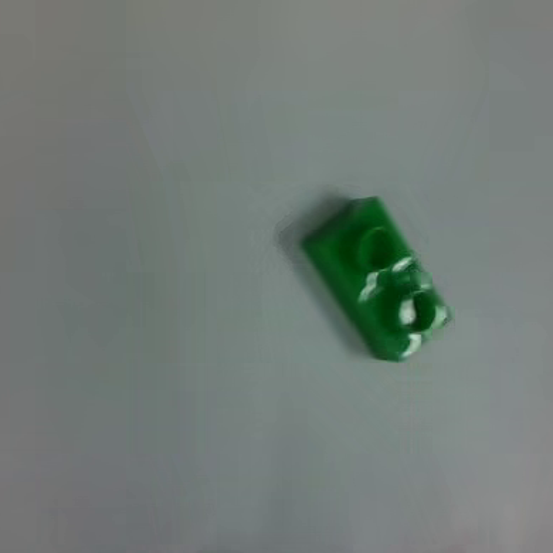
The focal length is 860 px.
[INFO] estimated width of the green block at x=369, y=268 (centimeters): 1.7
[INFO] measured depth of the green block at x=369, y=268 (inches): 6.7
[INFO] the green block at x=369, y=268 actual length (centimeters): 3.1
